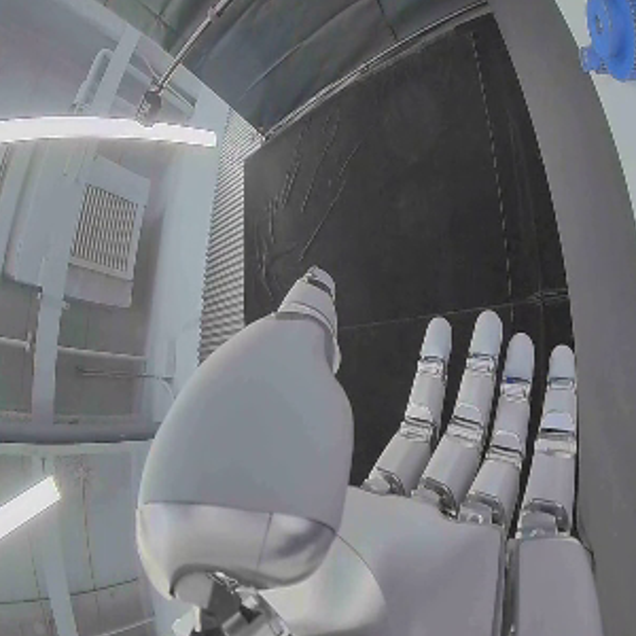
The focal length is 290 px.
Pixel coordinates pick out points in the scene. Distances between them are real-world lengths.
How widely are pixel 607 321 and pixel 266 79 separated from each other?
1.50 m

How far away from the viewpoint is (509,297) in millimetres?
604

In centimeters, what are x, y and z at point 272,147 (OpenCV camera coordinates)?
(-24.4, -69.7, 138.0)

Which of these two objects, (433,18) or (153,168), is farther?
(153,168)

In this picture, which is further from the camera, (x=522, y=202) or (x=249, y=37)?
(x=249, y=37)

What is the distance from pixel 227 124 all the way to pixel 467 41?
169.5cm

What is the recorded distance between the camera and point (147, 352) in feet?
7.36

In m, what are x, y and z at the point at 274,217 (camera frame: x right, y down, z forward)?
(-0.208, -0.378, 1.322)

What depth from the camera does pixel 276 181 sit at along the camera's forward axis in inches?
52.50

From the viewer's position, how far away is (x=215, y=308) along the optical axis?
5.703 feet

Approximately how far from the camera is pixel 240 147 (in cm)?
167.8

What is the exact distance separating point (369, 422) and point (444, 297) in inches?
15.35

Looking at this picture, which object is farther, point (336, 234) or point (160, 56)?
point (160, 56)

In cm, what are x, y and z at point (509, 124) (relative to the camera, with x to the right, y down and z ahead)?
(50.1, -42.5, 59.7)

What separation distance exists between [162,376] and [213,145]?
1475mm

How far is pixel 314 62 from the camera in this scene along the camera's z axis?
114.8 cm

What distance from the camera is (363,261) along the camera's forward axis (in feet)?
3.10

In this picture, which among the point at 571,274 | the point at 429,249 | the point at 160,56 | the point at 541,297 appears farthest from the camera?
the point at 160,56

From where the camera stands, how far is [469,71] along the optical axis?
0.68 metres

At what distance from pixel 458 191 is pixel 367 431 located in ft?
2.12

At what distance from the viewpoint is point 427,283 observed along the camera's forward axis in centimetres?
77.4

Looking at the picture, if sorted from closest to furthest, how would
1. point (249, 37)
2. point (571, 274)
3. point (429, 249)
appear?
point (571, 274) < point (429, 249) < point (249, 37)

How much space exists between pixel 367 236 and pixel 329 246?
175 mm
